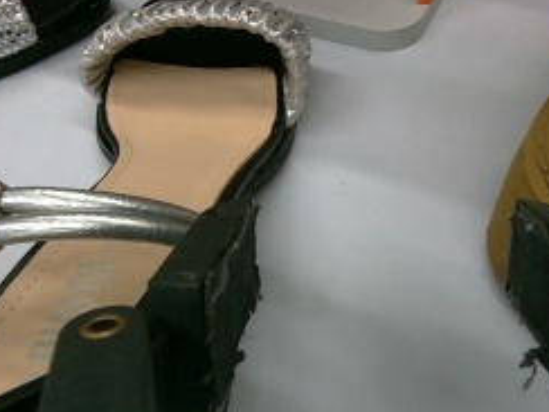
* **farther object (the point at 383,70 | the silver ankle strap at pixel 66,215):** the point at 383,70
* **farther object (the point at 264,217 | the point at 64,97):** the point at 64,97
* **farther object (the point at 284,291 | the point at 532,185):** the point at 284,291
